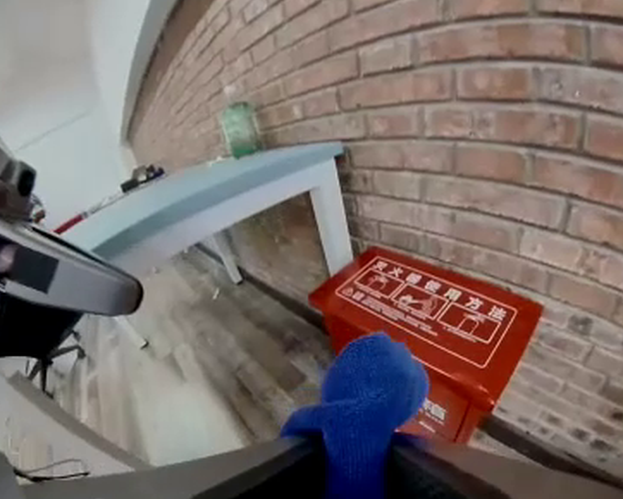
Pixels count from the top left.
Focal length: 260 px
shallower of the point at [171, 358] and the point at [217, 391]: The point at [217, 391].
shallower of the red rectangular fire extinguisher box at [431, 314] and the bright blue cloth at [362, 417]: The bright blue cloth.
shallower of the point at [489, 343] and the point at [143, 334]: The point at [489, 343].
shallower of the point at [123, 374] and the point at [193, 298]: The point at [123, 374].
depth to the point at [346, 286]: 47.8 cm.
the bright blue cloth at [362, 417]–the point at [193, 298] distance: 190.7 cm.
